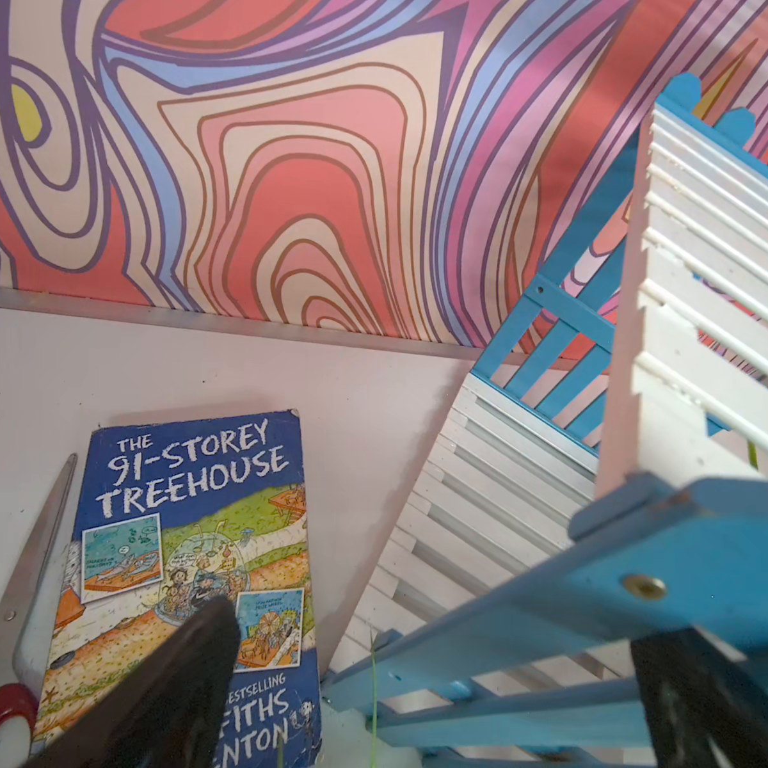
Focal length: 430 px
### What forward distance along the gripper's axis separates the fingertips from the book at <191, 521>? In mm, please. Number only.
140

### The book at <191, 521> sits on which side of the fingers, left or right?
left

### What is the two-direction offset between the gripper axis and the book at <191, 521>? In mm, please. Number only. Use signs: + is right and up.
-149, -109

